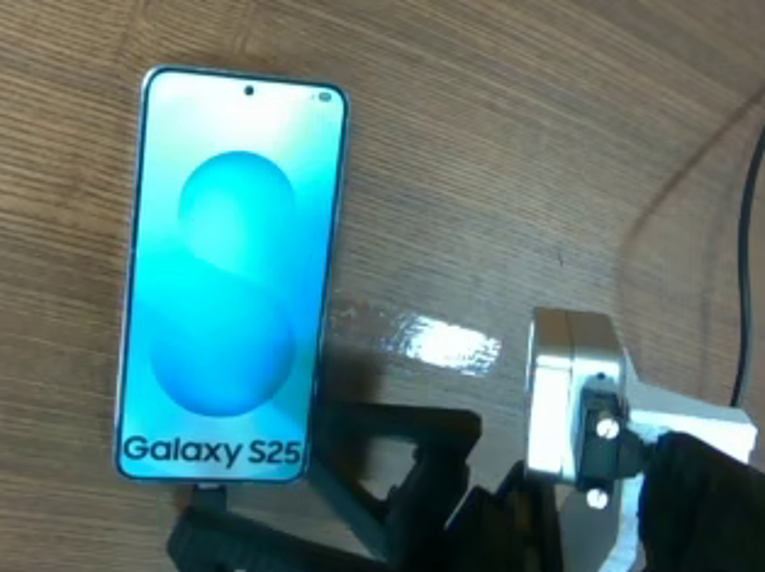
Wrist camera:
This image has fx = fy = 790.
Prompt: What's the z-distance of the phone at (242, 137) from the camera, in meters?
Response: The phone at (242, 137) sits about 0.27 meters away.

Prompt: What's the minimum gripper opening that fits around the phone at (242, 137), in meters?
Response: About 0.07 meters across.

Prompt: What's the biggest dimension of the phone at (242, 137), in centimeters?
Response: Looks like 14 centimeters.

